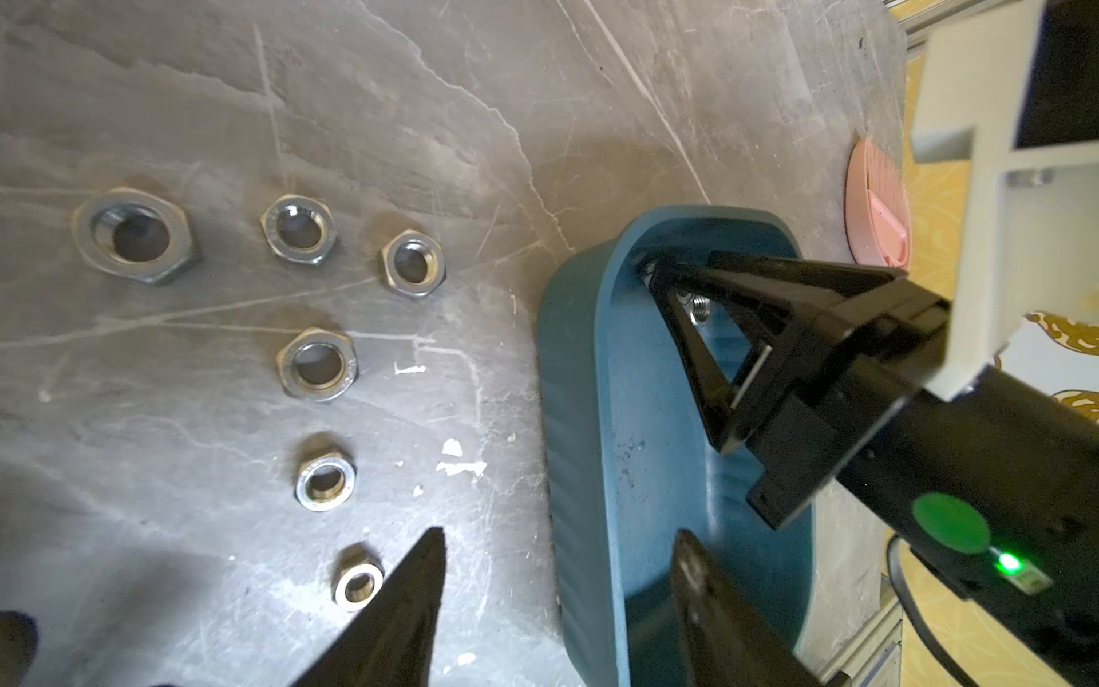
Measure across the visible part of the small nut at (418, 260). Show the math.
Real size ≈ 2.5 cm
Endpoints: (389, 285), (438, 244)
Apparent size = √((438 - 389)² + (285 - 244)²) = 64 px
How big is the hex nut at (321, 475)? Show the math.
Real size ≈ 1.9 cm
Endpoints: (314, 457), (335, 506)
Apparent size = √((335 - 314)² + (506 - 457)²) = 53 px
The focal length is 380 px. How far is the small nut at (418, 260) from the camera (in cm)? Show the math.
Distance = focal length × real size / apparent size = 380 × 2.5 / 64 = 14.8 cm
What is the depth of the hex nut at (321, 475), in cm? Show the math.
Distance = focal length × real size / apparent size = 380 × 1.9 / 53 = 13.6 cm
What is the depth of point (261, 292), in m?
0.14
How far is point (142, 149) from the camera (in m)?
0.12
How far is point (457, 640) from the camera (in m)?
0.18
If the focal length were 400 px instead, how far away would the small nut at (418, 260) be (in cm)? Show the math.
Distance = focal length × real size / apparent size = 400 × 2.5 / 64 = 15.6 cm
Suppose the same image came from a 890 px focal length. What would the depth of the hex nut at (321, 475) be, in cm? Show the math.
Distance = focal length × real size / apparent size = 890 × 1.9 / 53 = 31.9 cm
